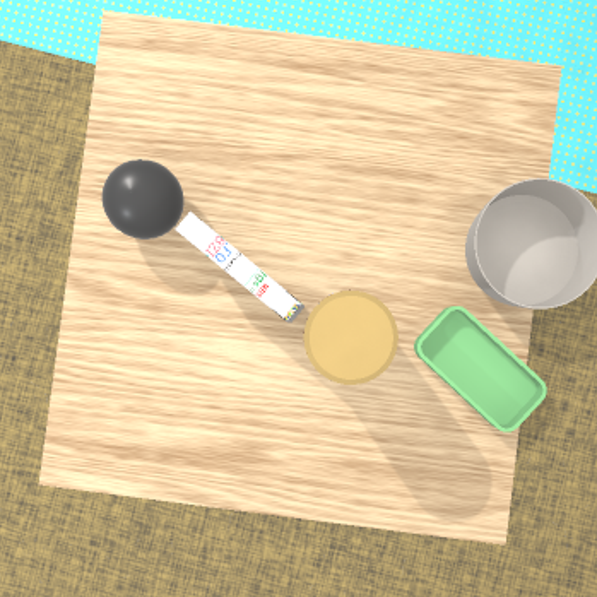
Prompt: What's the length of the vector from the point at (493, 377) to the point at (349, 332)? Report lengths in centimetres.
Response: 18.3 cm

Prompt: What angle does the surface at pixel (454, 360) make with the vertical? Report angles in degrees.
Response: 90 deg

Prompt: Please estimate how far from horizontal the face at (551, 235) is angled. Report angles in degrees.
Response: 0 deg

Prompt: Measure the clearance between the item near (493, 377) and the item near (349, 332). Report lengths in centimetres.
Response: 3.0 cm

